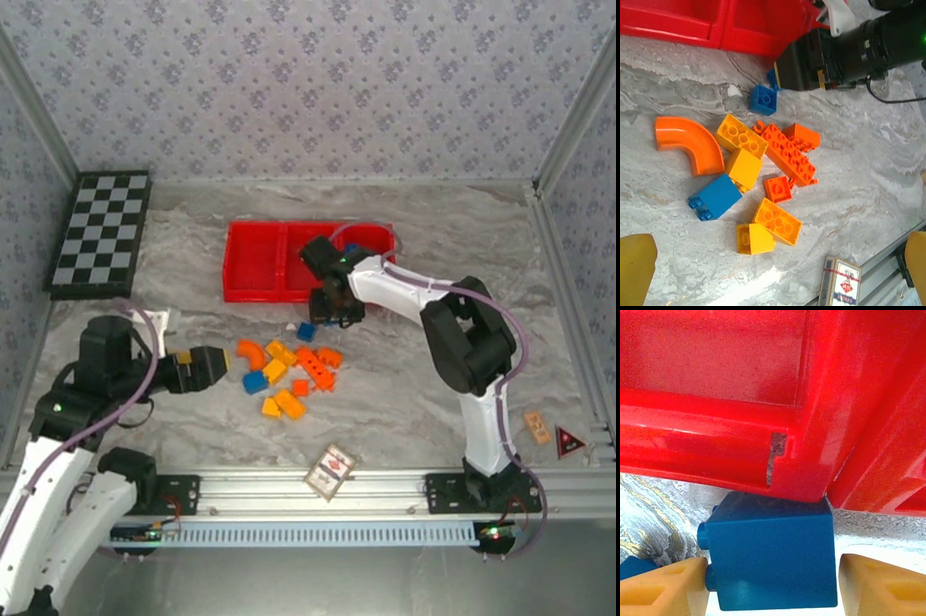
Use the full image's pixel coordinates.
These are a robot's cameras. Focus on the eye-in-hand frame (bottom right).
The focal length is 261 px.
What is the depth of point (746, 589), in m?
0.081
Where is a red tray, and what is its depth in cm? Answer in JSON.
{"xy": [691, 409], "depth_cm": 5.9}
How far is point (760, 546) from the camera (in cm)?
7.8
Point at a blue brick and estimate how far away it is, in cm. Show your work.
Pixel: (770, 543)
Opposite edges: (709, 552), (834, 547)
Size in the image = sqrt((834 - 709)^2 + (552 - 547)^2) = 125 px
True size: about 3.8 cm
Distance from the camera = focal length * true size / size in the image = 261 * 3.8 / 125 = 7.9 cm
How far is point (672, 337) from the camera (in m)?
0.093
